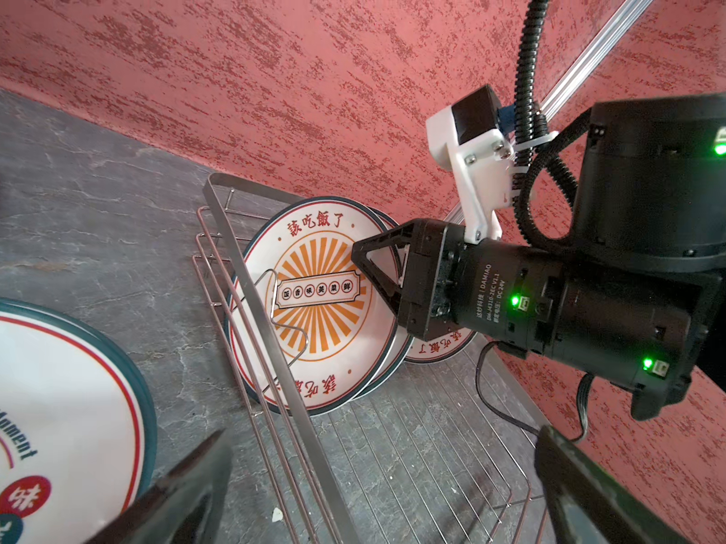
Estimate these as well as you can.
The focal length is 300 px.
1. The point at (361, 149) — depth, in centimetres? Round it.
63 cm
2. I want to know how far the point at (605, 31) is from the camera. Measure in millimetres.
671 mm
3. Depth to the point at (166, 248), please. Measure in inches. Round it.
14 in
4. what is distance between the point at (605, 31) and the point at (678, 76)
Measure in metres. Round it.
0.19 m
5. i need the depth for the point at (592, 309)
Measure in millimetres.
133 mm
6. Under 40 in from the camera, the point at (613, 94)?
yes
